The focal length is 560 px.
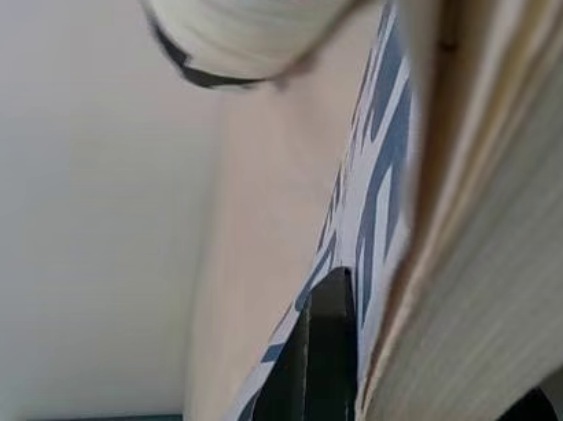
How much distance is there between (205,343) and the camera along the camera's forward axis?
77.4 centimetres

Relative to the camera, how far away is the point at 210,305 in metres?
0.77

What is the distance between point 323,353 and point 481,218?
0.102ft

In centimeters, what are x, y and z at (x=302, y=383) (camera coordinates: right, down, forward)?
(0.3, 2.2, 7.0)

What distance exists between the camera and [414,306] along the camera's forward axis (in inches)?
2.32

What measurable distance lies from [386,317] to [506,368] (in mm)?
15

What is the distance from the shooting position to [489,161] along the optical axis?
5.1 centimetres

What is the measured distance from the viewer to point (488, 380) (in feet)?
0.20

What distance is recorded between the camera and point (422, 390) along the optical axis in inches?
2.45

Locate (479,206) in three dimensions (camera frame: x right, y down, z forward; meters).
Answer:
(0.020, 0.000, 0.053)

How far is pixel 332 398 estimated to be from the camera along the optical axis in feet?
0.22

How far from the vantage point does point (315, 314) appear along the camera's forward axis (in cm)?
8.2

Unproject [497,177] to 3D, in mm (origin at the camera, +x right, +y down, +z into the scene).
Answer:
(21, -3, 51)

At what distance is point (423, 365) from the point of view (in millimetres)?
61

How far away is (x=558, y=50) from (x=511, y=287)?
25mm

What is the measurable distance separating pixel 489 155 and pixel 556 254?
1.3cm
